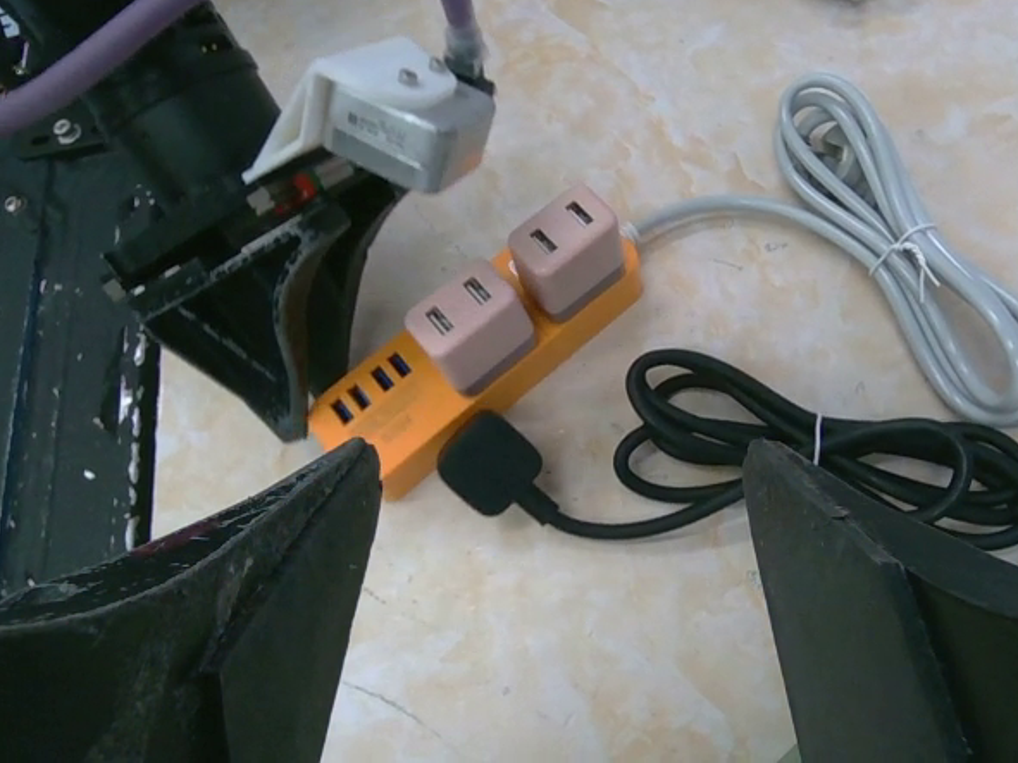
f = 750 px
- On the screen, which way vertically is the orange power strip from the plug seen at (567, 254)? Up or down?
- down
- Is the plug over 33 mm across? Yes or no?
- yes
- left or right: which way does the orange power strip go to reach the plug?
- right
